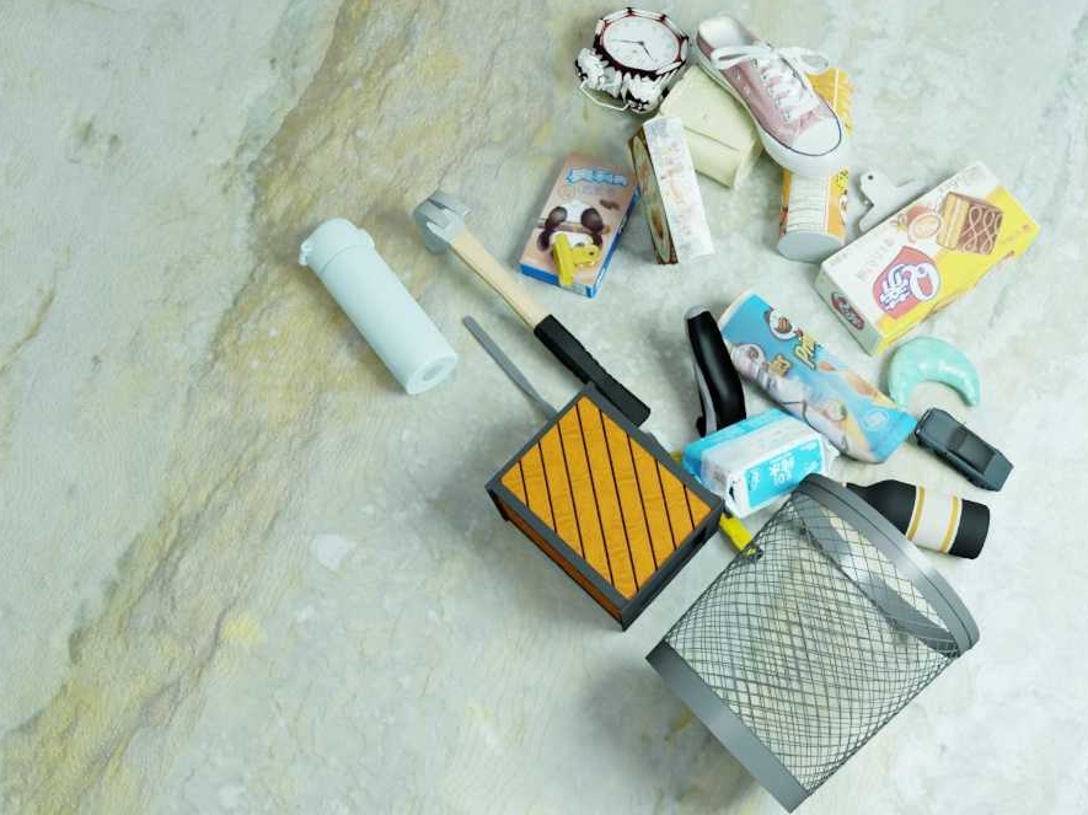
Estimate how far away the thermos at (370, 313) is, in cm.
119.5
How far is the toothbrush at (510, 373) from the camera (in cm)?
120.6
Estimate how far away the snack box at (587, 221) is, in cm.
125.5
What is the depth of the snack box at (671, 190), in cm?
118.6
